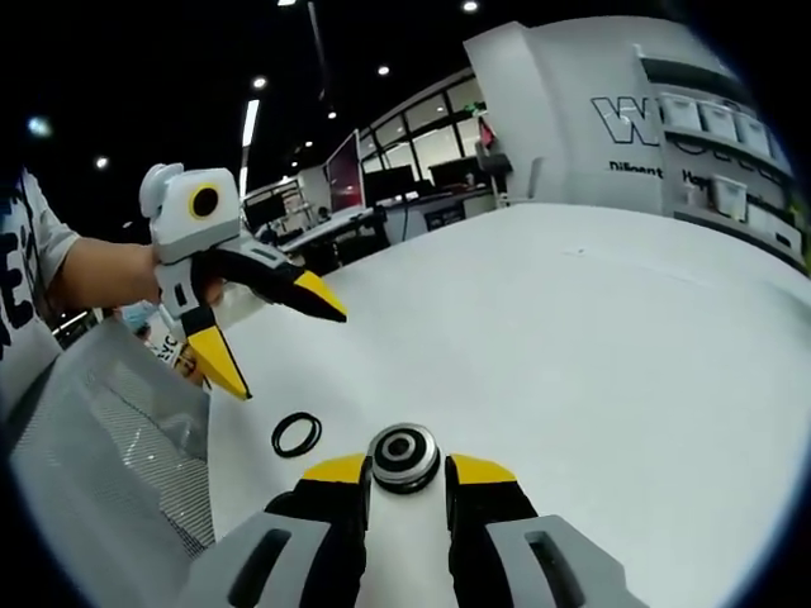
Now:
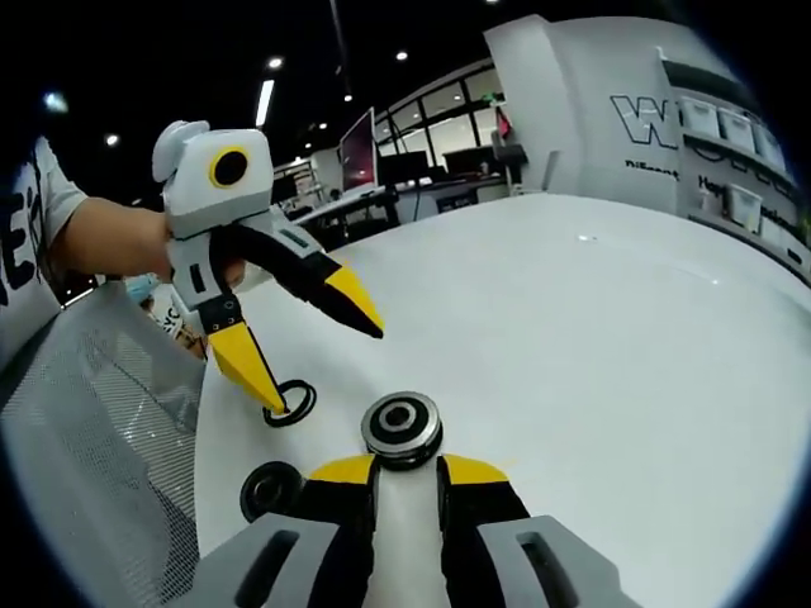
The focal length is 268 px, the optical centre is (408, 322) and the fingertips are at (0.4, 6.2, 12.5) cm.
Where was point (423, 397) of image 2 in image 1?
[421, 427]
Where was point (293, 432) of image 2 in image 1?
[302, 461]
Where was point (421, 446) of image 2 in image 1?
[420, 473]
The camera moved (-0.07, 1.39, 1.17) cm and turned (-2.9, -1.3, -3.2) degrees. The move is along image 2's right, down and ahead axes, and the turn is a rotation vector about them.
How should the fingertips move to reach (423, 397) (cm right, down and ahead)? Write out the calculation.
In image 1: (421, 427)
Lens distortion: too large to triangulate
Depth ≈ 14.1 cm
Right of the camera = (x − centre x) × depth / focal length = (423 − 408) × 14.1 / 268 = 0.8 cm
Down from the camera = (y − centre y) × depth / focal length = (397 − 322) × 14.1 / 268 = 3.9 cm
From the fingertips = (right, down, depth) − fingertips = (0.8, 3.9, 14.1) − (0.4, 6.2, 12.5) = (0.4, -2.3, 1.6) cm
Would closing now pinch that exact spot? no
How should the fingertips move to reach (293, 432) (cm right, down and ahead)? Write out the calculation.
In image 1: (302, 461)
Lens distortion: too large to triangulate
Depth ≈ 15.9 cm
Right of the camera ≈ -7.8 cm
Down from the camera ≈ 7.4 cm
From the fingertips = (right, down, depth) − fingertips = (-7.8, 7.4, 15.9) − (0.4, 6.2, 12.5) = (-8.2, 1.2, 3.4) cm
Would closing now pinch that exact spot? no
